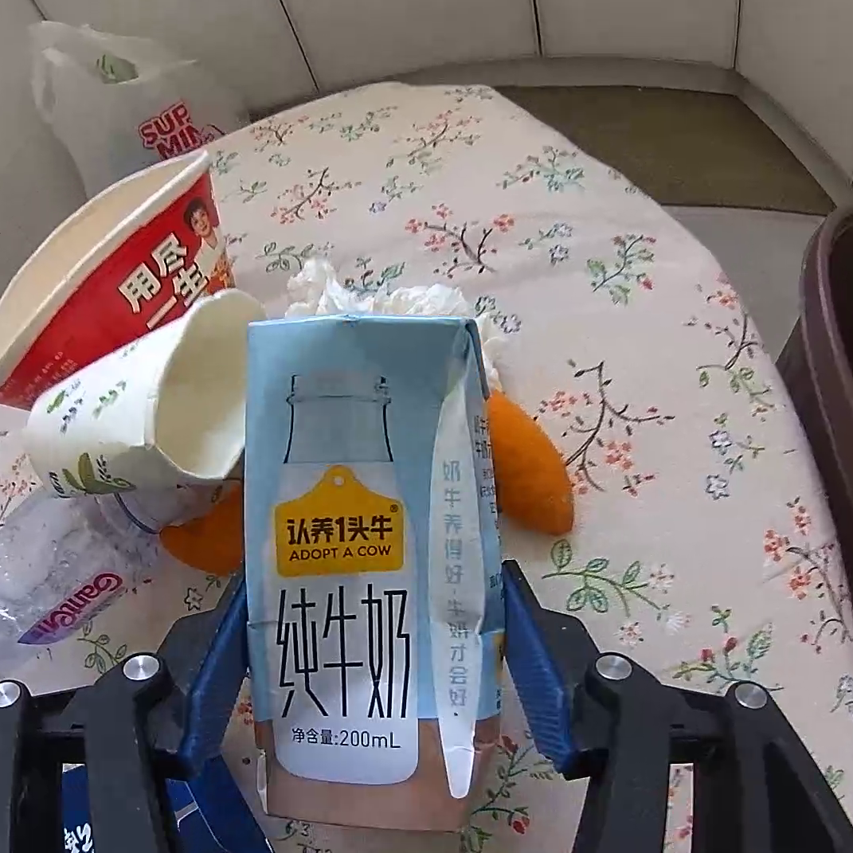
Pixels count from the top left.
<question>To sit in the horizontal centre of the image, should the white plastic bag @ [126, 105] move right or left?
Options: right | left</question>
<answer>right</answer>
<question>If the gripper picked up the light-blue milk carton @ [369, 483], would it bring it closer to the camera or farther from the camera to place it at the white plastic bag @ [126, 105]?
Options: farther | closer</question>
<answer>farther</answer>
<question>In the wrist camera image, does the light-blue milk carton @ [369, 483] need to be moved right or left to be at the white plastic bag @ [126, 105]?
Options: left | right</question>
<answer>left</answer>
